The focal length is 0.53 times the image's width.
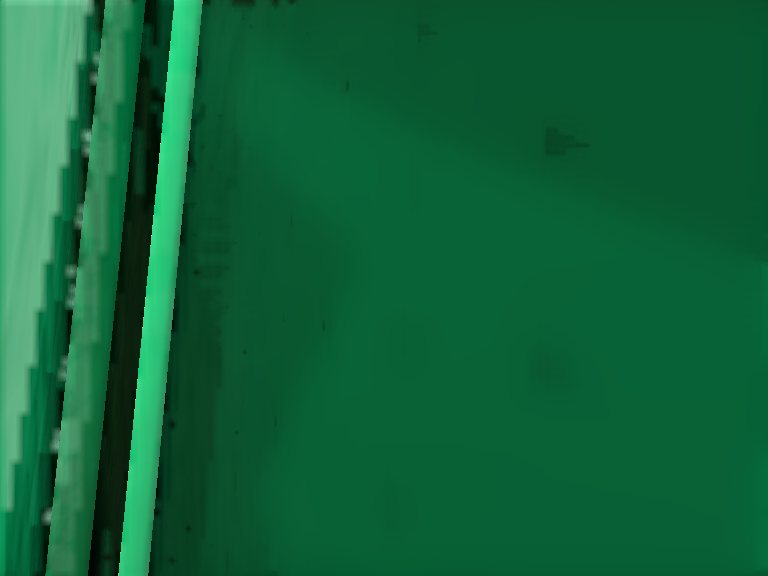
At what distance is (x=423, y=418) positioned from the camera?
3.43 inches

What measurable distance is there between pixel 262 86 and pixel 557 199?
0.171m

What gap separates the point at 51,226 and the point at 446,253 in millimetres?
144

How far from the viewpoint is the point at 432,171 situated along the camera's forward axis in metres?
0.091

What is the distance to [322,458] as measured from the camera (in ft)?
0.392

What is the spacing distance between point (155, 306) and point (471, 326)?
31.0 centimetres

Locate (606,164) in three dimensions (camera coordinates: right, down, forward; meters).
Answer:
(0.032, -0.018, 0.060)

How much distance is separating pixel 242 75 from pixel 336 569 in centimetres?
22.7

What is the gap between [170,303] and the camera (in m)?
0.328

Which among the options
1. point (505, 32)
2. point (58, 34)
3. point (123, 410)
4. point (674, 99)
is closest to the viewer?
point (674, 99)

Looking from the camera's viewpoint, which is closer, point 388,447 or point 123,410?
point 388,447

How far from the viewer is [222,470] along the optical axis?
0.194 m

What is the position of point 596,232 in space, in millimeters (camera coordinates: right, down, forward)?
(31, -8, 61)

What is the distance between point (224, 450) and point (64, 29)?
16.8cm

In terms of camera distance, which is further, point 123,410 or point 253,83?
point 123,410

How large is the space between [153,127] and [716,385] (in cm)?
43.4

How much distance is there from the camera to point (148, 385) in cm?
32.0

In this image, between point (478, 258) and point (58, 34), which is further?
point (58, 34)

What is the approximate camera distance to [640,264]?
0.182 feet

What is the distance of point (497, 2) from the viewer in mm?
80

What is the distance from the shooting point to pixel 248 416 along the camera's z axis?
0.172 meters

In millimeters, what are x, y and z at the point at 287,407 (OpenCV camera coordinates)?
(-33, 40, 142)

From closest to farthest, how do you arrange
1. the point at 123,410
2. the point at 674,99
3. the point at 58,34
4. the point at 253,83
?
1. the point at 674,99
2. the point at 58,34
3. the point at 253,83
4. the point at 123,410
